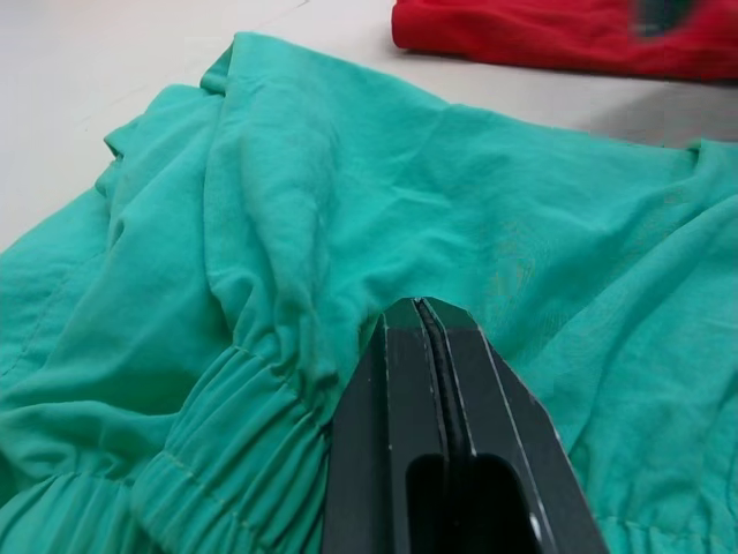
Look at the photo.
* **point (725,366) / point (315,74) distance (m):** 0.14
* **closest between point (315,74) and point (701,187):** point (701,187)
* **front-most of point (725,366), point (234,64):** point (725,366)
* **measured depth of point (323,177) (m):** 0.12
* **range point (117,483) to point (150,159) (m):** 0.10
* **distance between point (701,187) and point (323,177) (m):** 0.10
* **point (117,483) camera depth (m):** 0.07
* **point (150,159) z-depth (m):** 0.14
